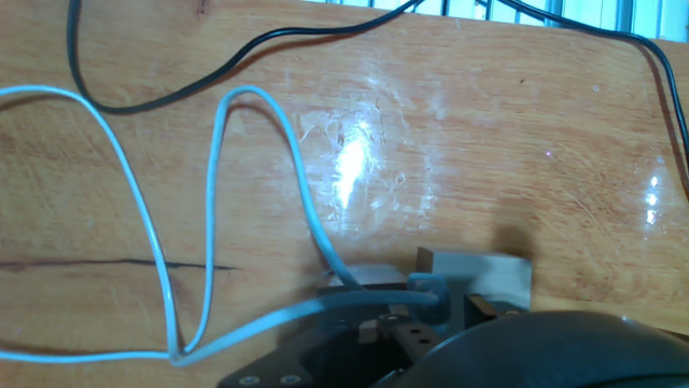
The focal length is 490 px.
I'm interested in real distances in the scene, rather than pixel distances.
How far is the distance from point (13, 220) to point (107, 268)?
0.063 m

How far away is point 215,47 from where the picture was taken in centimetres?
29.9

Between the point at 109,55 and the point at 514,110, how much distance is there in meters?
0.250

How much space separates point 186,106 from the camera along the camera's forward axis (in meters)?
0.296

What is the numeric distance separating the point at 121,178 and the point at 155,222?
3.4cm

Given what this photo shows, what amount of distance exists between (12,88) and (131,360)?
17.7cm

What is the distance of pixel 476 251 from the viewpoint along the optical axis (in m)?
0.275

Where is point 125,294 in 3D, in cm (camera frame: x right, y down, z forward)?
(-13.4, 5.9, 29.0)

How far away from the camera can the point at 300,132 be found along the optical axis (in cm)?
29.8

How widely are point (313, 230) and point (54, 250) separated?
15.4 centimetres

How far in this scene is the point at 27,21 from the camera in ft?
0.970

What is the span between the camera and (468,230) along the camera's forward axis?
0.298 m

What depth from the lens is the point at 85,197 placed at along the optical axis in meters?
0.292

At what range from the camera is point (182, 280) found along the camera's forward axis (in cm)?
29.1

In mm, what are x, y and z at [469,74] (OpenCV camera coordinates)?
(73, -75, 302)

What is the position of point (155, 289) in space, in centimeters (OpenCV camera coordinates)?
(-11.6, 5.6, 29.0)

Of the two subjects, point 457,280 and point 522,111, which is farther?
point 522,111

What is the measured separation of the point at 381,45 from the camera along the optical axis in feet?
0.990

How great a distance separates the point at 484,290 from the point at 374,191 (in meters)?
0.089

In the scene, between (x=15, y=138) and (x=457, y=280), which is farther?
(x=15, y=138)
